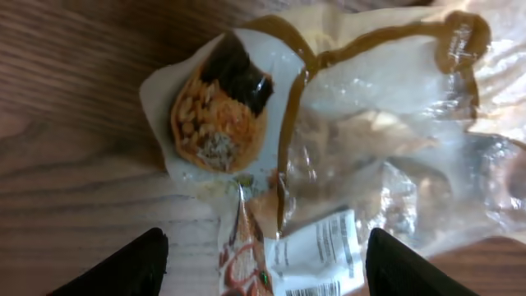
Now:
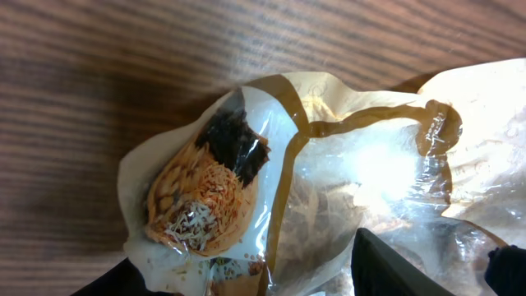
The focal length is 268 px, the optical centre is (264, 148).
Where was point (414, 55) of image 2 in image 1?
out of view
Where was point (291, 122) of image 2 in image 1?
moved
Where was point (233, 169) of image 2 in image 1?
moved
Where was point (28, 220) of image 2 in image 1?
[134, 41]
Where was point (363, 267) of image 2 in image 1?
on the gripper
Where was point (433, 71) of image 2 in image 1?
out of view
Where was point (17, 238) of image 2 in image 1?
[123, 57]
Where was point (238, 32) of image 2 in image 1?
out of view
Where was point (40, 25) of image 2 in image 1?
out of view
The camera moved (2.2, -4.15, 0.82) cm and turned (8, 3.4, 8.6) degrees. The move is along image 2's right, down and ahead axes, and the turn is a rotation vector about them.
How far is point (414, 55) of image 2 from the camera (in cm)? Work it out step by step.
Match in image 1: out of view, so can't triangulate
Depth ≈ 11.0 cm
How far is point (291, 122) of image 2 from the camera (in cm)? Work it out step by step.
Match in image 1: it moved, so can't triangulate
Depth ≈ 8.2 cm
